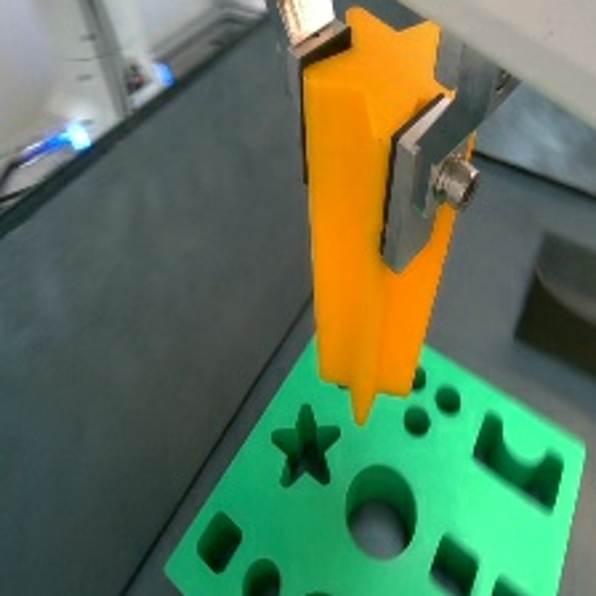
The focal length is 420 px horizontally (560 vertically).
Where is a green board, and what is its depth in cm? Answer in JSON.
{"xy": [506, 570], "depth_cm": 28.0}
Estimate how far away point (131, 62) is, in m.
0.52
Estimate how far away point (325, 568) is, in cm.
28.4
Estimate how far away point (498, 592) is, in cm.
28.5
